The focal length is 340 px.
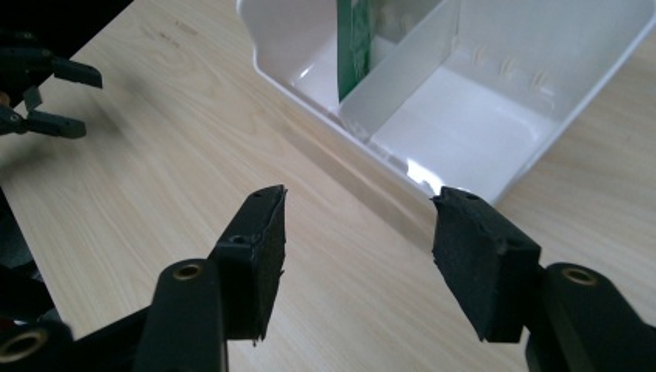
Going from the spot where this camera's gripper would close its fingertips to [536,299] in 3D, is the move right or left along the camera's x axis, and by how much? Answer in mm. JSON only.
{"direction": "right", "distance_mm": 34}

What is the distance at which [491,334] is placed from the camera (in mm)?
74

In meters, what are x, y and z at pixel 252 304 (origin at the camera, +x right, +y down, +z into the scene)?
(-0.016, 0.026, 0.073)

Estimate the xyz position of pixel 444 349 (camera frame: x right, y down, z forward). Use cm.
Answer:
(7.2, 9.9, 20.4)

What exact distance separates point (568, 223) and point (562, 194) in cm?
2.0

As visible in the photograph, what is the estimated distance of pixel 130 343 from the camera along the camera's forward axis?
63 millimetres

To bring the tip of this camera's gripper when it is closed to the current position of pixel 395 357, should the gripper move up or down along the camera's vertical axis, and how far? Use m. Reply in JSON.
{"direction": "down", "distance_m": 0.099}

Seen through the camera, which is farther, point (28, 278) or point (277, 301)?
point (28, 278)

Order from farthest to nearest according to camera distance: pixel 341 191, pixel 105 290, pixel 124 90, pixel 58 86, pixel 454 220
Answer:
pixel 58 86
pixel 124 90
pixel 105 290
pixel 341 191
pixel 454 220

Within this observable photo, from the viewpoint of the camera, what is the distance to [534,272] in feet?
0.226

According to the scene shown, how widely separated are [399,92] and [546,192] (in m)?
0.127

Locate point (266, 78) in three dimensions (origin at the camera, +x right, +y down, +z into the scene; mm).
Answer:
(-47, -85, 263)

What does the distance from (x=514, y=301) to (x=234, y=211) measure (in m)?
0.248

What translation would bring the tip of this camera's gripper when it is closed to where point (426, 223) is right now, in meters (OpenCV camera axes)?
(0.061, 0.018, 0.125)

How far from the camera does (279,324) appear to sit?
0.784ft

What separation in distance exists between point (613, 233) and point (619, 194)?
27 mm

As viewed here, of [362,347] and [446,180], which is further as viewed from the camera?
[446,180]

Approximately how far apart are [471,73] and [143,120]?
1.107 ft

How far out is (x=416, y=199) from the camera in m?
0.246

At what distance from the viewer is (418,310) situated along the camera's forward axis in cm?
21.7

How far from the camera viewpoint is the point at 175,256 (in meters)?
0.288

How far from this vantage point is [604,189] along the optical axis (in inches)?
8.42

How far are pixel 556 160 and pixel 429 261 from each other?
112 millimetres

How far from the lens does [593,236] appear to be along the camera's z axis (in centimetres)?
20.5

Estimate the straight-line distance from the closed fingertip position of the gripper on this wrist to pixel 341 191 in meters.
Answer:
0.154

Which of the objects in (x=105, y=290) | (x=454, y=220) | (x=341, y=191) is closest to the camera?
(x=454, y=220)

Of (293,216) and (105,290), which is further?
(105,290)
